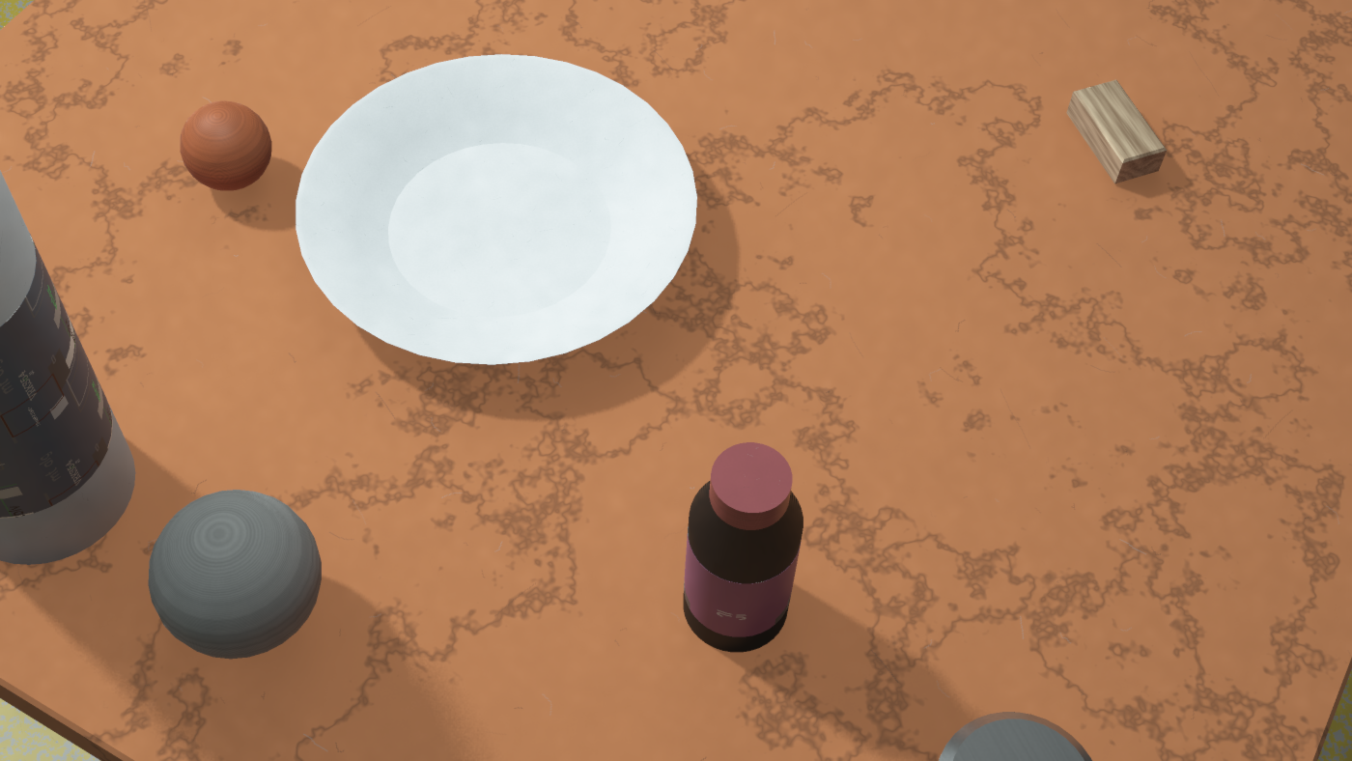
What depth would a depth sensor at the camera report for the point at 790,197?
about 829 millimeters
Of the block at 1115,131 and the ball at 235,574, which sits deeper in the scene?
the block
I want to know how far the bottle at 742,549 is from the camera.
about 628 millimeters
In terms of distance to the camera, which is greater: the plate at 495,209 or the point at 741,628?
the plate at 495,209
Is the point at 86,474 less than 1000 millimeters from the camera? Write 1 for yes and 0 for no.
1
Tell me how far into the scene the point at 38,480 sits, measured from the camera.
about 660 millimeters
